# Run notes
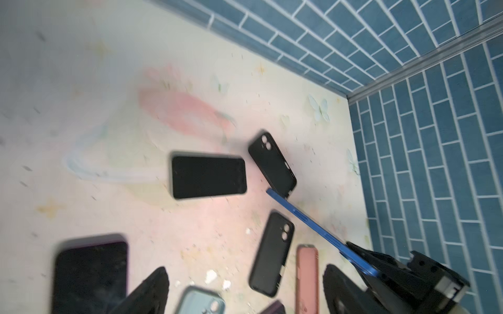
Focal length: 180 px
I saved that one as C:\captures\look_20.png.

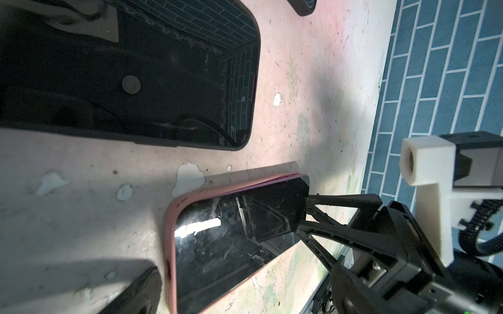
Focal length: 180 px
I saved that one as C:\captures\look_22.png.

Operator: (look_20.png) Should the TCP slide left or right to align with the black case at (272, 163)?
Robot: Easy: right.
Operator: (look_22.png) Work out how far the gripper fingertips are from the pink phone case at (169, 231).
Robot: roughly 4.5 centimetres
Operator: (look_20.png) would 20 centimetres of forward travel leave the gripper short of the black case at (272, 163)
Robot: yep
